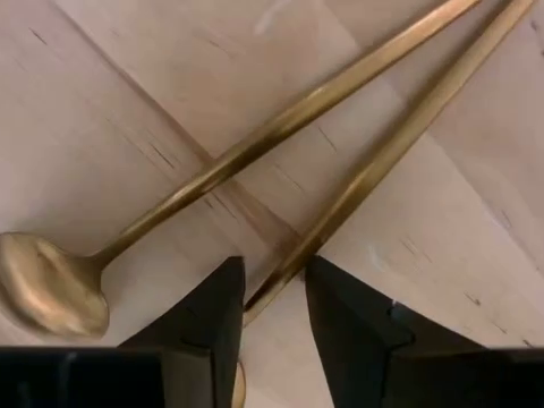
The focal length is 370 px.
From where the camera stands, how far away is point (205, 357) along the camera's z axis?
0.163 ft

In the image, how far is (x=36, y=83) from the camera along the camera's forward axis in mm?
82

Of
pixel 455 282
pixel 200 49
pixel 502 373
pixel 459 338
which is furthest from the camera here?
pixel 455 282

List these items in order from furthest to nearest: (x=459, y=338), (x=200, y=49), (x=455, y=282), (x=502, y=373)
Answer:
1. (x=455, y=282)
2. (x=200, y=49)
3. (x=459, y=338)
4. (x=502, y=373)

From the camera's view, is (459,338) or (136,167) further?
(136,167)

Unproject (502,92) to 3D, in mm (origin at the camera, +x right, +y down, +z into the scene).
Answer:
(58, -28, 97)

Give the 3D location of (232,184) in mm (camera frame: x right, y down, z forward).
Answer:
(-10, -5, 96)

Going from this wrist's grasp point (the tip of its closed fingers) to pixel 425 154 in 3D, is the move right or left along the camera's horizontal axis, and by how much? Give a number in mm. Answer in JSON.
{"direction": "right", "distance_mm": 38}

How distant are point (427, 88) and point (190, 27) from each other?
60 millimetres

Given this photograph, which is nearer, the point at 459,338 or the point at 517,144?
the point at 459,338

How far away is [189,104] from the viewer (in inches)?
3.47

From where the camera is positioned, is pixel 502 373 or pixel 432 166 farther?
pixel 432 166

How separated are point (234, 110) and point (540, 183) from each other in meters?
0.087

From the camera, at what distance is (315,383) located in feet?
0.394

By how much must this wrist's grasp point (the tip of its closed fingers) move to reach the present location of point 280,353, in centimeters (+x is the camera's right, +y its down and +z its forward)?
(0.1, 2.8, 0.5)

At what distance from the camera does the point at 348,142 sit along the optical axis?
9.6 centimetres

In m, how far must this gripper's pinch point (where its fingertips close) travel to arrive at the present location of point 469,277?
0.057

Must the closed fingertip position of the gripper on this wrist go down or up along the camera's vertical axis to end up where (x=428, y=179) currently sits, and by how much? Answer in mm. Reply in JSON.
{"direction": "up", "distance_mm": 25}

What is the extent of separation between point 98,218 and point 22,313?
29mm

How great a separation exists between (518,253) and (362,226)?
0.049 m

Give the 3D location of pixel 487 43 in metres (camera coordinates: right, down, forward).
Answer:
(0.052, -0.039, 0.093)

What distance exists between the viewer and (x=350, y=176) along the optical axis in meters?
0.098

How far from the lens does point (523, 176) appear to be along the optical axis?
10.5cm

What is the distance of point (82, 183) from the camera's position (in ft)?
0.298

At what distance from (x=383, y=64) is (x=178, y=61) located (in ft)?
0.160

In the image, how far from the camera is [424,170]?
10.1 centimetres

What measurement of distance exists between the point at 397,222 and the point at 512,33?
0.175 feet
